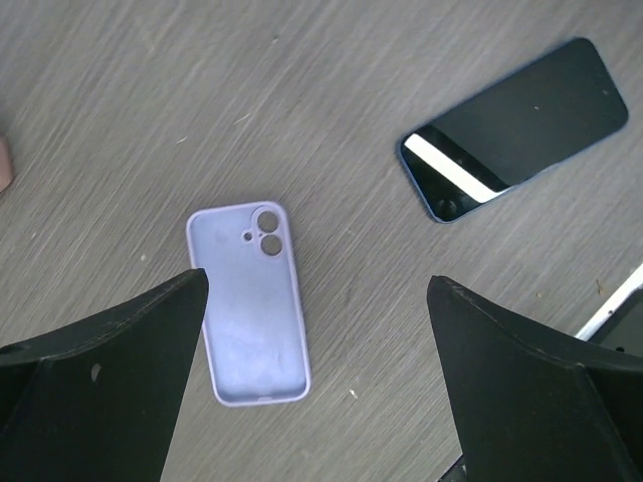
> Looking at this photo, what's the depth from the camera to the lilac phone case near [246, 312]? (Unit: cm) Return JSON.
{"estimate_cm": 30.1}
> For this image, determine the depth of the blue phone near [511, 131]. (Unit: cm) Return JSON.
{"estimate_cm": 27.2}
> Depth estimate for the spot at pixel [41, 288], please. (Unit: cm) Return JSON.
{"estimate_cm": 31.2}
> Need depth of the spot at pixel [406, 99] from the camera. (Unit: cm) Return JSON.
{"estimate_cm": 27.8}
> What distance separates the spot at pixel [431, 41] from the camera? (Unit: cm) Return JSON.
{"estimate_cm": 27.3}
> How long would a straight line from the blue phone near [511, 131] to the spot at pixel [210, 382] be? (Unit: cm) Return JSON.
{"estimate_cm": 29.2}
